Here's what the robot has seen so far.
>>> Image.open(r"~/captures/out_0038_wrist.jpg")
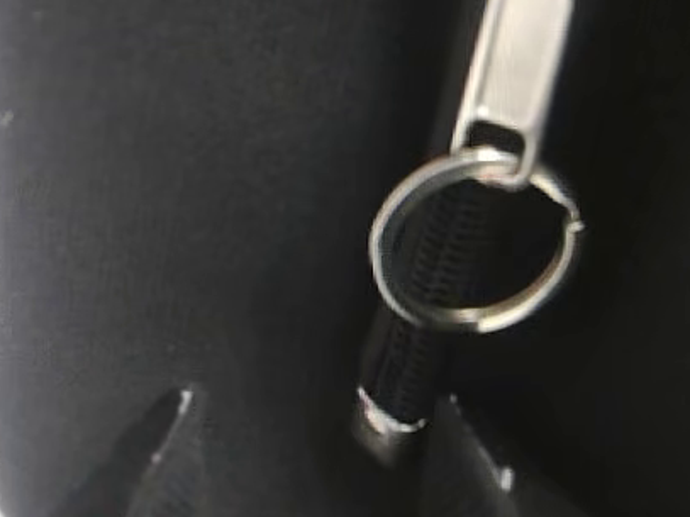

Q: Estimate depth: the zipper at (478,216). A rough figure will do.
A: 4 in.
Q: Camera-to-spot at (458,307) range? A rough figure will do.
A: 4 in.
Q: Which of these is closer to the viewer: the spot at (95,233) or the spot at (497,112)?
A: The spot at (497,112).
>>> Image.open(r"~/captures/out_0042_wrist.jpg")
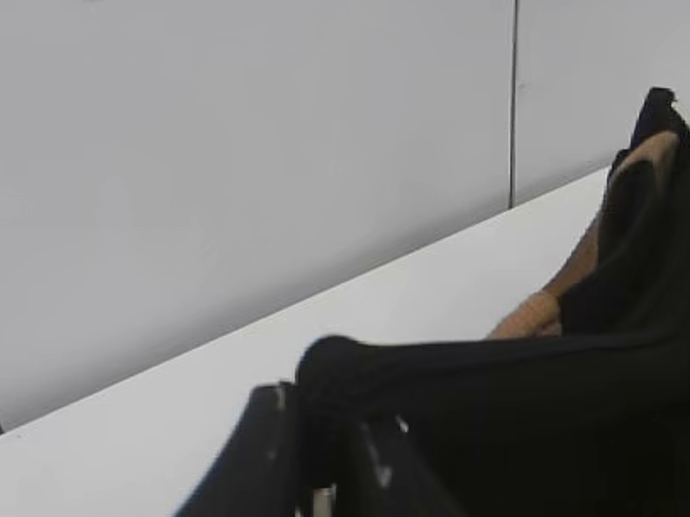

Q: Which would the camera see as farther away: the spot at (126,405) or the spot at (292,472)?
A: The spot at (126,405).
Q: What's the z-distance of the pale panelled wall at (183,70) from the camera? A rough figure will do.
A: 18 in.
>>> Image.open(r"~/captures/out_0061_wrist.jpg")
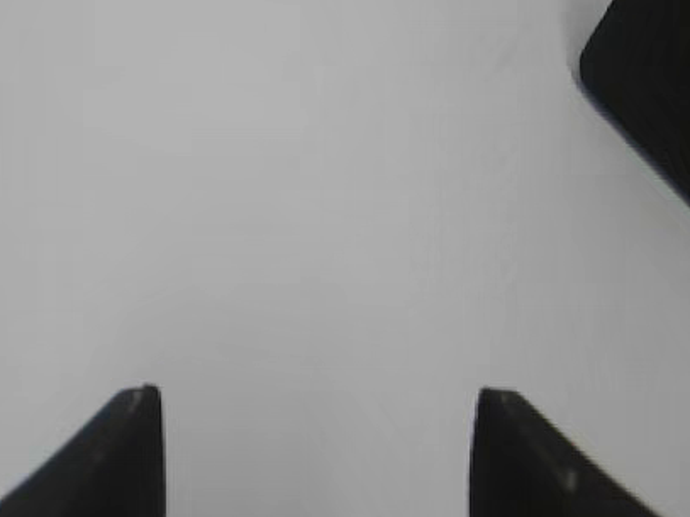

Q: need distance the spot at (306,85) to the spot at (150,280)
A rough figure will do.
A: 6 in.
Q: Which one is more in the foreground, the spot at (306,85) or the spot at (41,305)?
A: The spot at (41,305).
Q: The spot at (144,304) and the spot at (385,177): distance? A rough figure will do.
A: 6 in.
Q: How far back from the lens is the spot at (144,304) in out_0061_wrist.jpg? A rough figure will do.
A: 16 in.
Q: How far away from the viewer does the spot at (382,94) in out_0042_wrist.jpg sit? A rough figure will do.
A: 21 in.
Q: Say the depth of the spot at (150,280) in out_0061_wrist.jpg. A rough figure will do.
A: 17 in.
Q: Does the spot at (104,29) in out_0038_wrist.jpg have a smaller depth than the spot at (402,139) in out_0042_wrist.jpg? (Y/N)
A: Y.
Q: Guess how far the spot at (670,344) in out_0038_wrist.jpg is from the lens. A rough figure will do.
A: 4 in.
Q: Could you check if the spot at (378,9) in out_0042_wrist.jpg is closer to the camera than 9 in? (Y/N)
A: N.
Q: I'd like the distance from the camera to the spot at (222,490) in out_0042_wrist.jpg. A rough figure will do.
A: 3 in.
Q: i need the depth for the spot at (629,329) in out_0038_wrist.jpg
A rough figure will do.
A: 4 in.
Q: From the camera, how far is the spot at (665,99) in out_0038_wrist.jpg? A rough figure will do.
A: 4 in.
